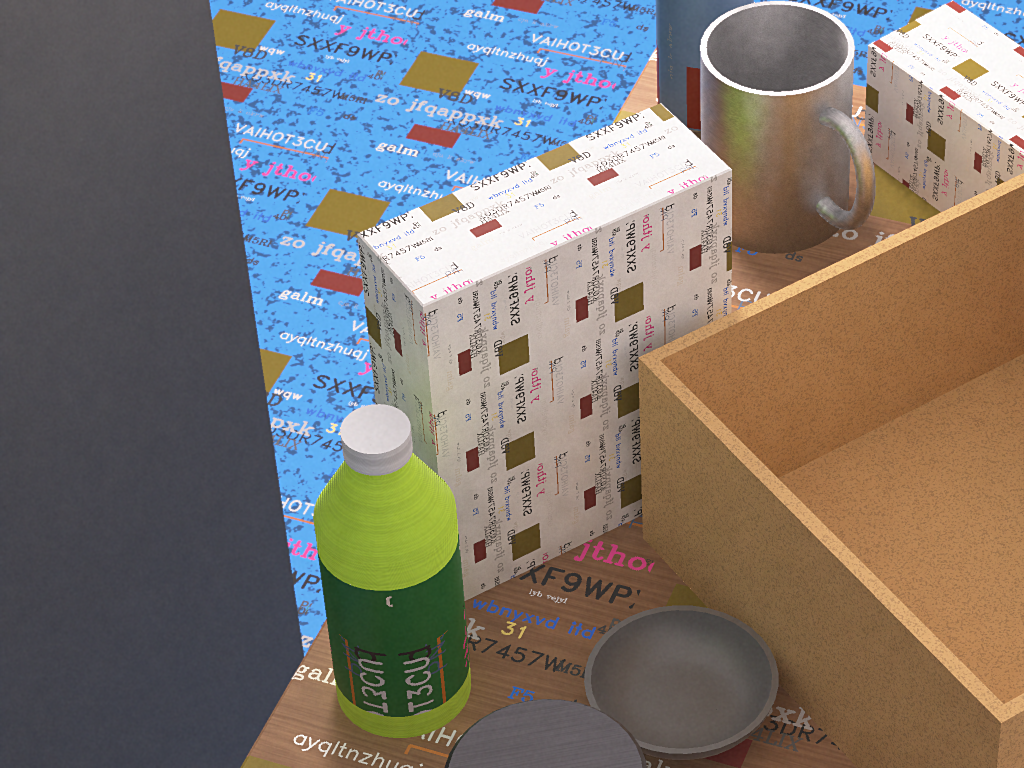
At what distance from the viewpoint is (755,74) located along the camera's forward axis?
162.2 cm

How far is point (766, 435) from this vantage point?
1.462 meters

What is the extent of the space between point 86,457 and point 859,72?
1.357m

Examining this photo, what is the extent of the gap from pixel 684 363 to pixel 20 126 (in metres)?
0.470

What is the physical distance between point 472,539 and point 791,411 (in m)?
0.169

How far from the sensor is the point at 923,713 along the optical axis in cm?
128.0

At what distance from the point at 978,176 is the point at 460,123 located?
144.7cm

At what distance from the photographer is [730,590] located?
140.3cm

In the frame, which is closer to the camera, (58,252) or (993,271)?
(993,271)

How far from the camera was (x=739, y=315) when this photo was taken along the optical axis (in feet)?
4.600

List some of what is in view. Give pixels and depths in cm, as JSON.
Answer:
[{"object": "bottle", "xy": [392, 581], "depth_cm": 131.3}, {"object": "box", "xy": [546, 329], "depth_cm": 135.9}]

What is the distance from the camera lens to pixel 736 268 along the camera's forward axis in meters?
1.604

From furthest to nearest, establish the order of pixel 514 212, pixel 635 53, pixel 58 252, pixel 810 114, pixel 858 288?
pixel 635 53, pixel 58 252, pixel 810 114, pixel 858 288, pixel 514 212

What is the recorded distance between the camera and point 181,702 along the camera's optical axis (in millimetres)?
2091

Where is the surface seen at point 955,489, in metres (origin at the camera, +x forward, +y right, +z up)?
(1.477, 0.215, -0.051)

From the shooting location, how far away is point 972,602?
1.425m

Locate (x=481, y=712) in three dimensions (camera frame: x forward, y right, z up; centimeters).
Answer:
(139.5, -1.4, -15.0)

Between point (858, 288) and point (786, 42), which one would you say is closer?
point (858, 288)
